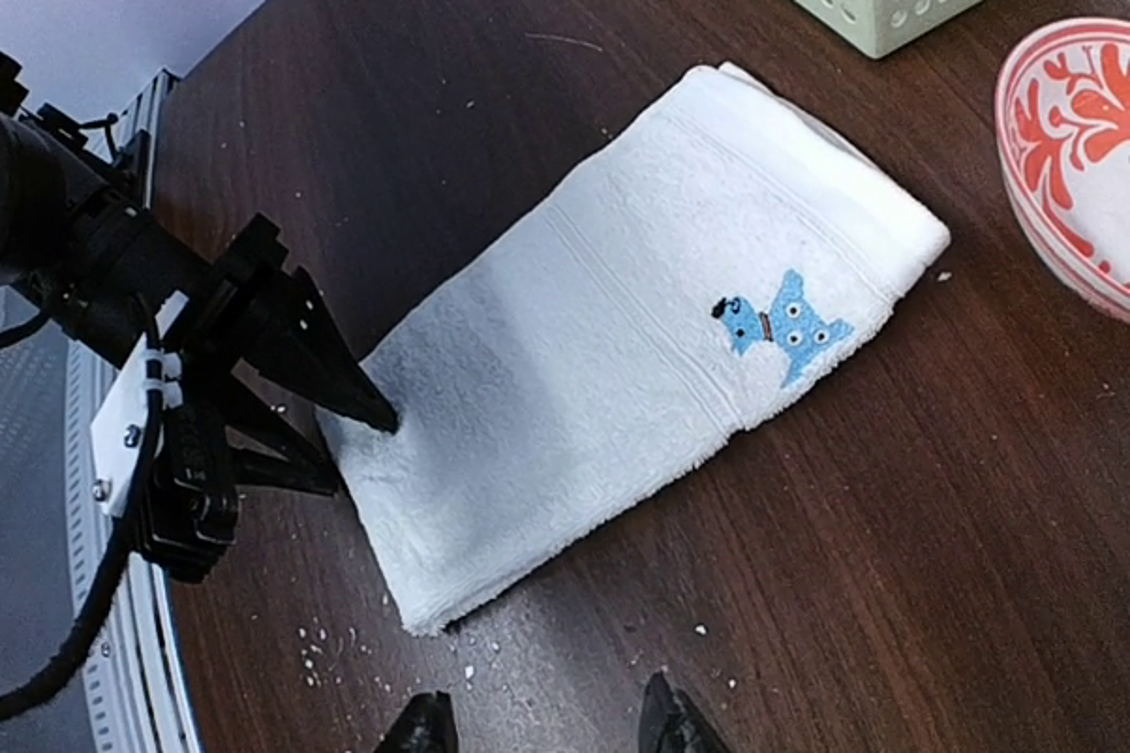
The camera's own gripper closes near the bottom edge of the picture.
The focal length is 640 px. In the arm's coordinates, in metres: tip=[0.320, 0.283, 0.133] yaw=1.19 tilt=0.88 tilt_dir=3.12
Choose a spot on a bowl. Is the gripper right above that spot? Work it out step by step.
Bowl: pixel (1061, 130)
Where the gripper would land: (691, 668)
Error right in the picture ~ 0.169 m
Error up in the picture ~ 0.159 m
Picture right, in the arm's axes = (cos(yaw), sin(yaw)) = (cos(1.19), sin(1.19)) = (0.372, 0.928)
Picture up, in the arm's axes = (-sin(yaw), cos(yaw)) = (-0.928, 0.372)
Move = error right * picture right + error up * picture up = 0.169 * (0.372, 0.928) + 0.159 * (-0.928, 0.372) = (-0.085, 0.216) m
New position = tip + move = (0.320, 0.283) + (-0.085, 0.216) = (0.235, 0.499) m
Distance to move = sqrt((-0.085)**2 + 0.216**2) = 0.232 m
Lined up (within 0.02 m)? 0.232 >= 0.02, so no
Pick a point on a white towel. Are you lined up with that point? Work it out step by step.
White towel: pixel (569, 374)
Where the gripper would land: (691, 668)
Error right in the picture ~ -0.038 m
Error up in the picture ~ 0.110 m
Picture right, in the arm's axes = (cos(yaw), sin(yaw)) = (cos(1.19), sin(1.19)) = (0.372, 0.928)
Picture up, in the arm's axes = (-sin(yaw), cos(yaw)) = (-0.928, 0.372)
Move = error right * picture right + error up * picture up = -0.038 * (0.372, 0.928) + 0.110 * (-0.928, 0.372) = (-0.116, 0.006) m
New position = tip + move = (0.320, 0.283) + (-0.116, 0.006) = (0.204, 0.289) m
Distance to move = sqrt((-0.116)**2 + 0.006**2) = 0.116 m
Lined up (within 0.02 m)? 0.116 >= 0.02, so no
